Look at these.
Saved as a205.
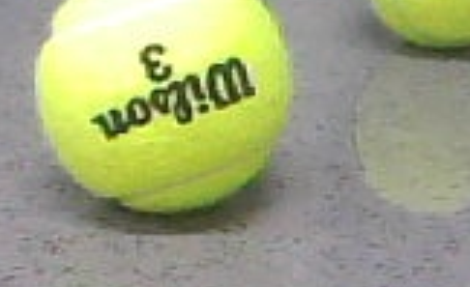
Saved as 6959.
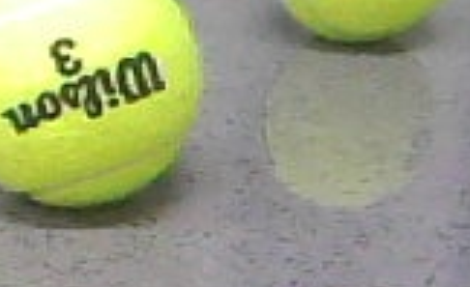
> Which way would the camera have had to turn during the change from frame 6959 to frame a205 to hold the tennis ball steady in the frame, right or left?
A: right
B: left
A: right
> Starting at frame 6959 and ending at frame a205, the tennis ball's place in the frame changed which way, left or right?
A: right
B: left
A: right
